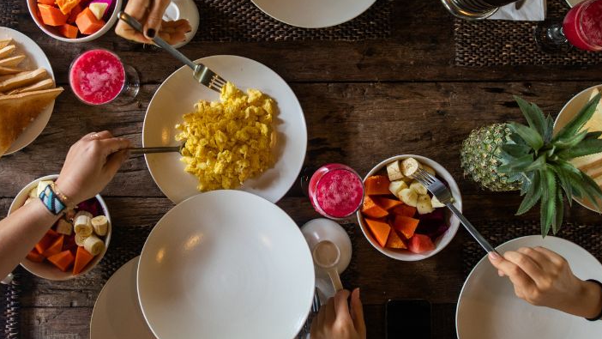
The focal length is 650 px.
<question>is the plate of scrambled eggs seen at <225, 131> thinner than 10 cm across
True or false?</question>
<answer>false</answer>
